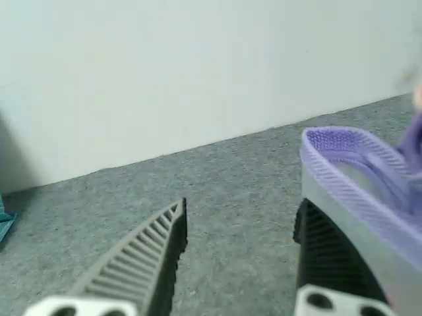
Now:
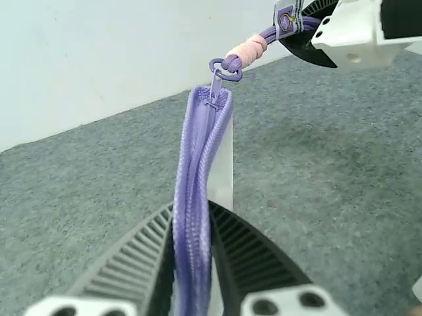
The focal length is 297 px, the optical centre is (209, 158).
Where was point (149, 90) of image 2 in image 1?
[233, 125]
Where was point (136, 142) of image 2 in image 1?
[214, 179]
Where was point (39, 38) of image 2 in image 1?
[136, 69]
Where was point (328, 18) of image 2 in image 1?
out of view
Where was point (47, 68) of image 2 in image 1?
[139, 98]
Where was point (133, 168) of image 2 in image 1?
[208, 209]
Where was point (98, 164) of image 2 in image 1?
[173, 198]
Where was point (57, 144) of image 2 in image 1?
[138, 172]
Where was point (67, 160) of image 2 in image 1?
[144, 190]
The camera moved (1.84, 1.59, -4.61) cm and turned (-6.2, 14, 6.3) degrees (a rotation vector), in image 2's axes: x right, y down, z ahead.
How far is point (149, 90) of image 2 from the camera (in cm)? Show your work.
In image 1: (233, 125)
Lens distortion: small
With the camera's turn undone = (233, 125) rotated by (6.2, -14, -6.3) degrees = (154, 93)
Shift in x = 154 - 149 = 5 px, too small to triangulate
Depth ~ 58.5 cm
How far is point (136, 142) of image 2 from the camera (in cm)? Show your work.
In image 1: (214, 179)
Lens distortion: small
With the camera's turn undone = (214, 179) rotated by (6.2, -14, -6.3) degrees = (141, 150)
Shift in y = 150 - 142 = 8 px, too small to triangulate
Depth ~ 50.0 cm
